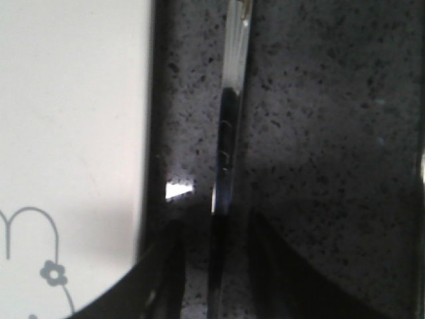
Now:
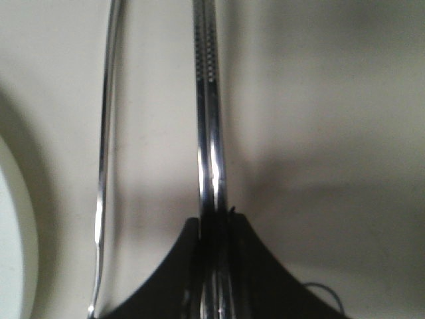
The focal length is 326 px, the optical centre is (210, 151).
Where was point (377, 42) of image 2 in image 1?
out of view
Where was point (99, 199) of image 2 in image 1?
out of view
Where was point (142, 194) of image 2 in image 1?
out of view
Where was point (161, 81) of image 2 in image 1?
out of view
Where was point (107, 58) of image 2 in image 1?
out of view
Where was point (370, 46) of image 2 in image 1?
out of view
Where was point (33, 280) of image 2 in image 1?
out of view
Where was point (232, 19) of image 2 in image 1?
out of view
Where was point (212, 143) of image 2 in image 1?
out of view
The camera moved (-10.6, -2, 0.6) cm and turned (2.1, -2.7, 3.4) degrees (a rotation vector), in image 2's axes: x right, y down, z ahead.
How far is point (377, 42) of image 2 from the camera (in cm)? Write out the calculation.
Match in image 1: out of view, so can't triangulate
Depth by eye ~ 12.2 cm
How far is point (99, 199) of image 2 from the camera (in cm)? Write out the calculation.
Match in image 1: out of view, so can't triangulate
Depth by eye ~ 14.6 cm
